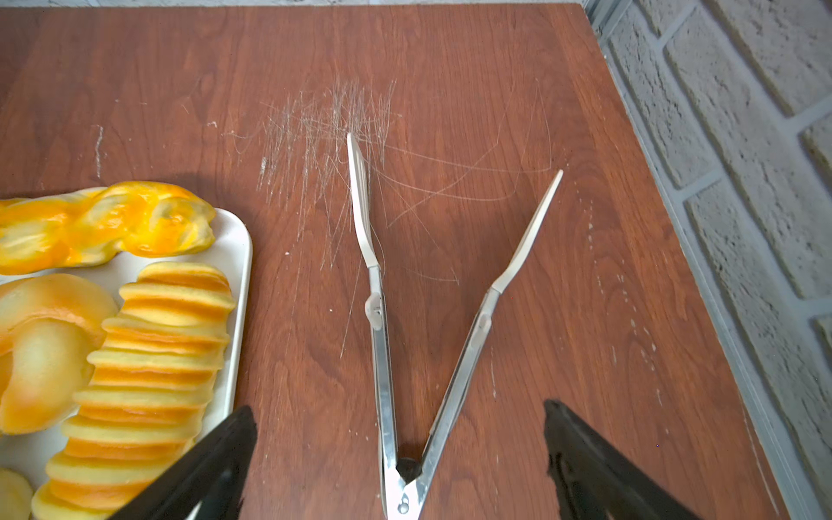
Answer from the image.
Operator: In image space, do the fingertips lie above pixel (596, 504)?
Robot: Yes
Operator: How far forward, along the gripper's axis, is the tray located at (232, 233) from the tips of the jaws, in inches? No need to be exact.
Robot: 5 inches
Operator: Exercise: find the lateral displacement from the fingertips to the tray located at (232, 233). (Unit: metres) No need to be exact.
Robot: Left 0.12 metres
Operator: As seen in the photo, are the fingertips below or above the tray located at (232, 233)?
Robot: Below
